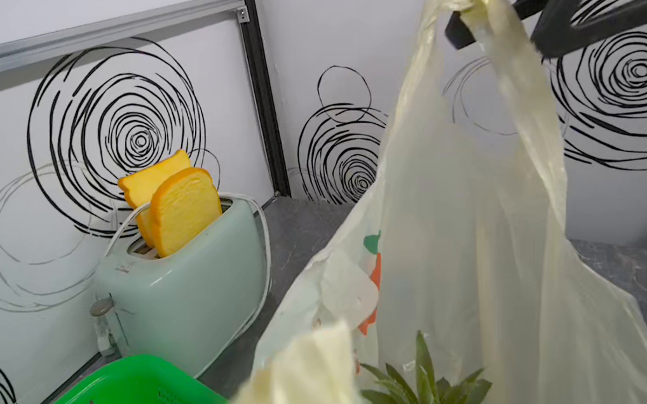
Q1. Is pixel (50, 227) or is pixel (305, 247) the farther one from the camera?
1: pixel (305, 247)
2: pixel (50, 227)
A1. 1

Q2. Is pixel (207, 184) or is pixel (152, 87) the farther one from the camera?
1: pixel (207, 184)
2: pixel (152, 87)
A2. 2

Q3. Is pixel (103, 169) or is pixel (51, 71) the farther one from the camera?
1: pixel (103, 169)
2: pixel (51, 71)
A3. 1

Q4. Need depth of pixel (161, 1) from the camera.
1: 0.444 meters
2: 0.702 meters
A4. 2

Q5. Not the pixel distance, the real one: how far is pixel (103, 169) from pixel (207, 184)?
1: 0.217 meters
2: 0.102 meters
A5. 1

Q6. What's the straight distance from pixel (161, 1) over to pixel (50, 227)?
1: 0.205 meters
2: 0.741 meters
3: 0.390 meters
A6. 3

